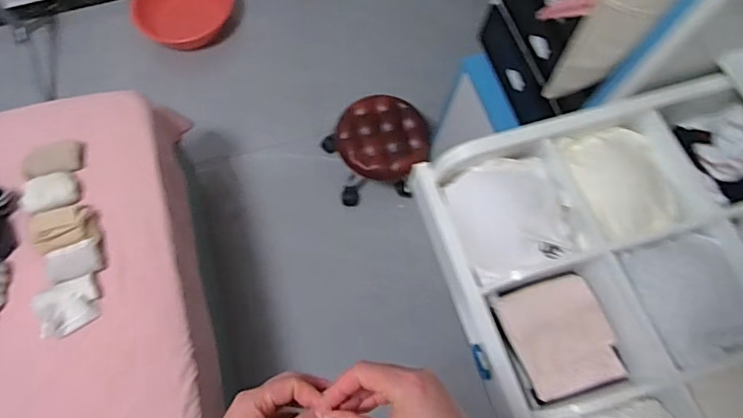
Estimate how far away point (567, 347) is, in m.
0.55
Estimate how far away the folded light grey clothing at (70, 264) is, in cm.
93.9
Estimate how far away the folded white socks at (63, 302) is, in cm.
90.9
